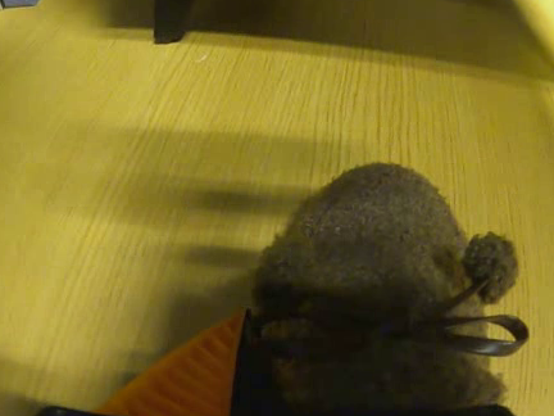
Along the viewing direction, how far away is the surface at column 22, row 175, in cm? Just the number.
19.8

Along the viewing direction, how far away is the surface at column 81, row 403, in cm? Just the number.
14.6

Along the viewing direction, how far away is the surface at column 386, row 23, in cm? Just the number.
27.7

